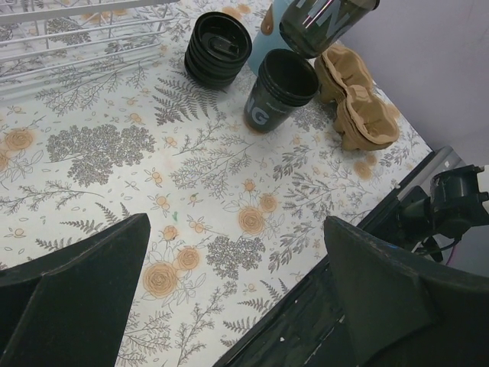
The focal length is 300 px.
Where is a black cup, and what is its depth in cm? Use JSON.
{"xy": [267, 99], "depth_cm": 42.0}
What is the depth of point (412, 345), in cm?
7.4
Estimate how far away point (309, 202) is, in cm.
48.0
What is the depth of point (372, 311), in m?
0.097
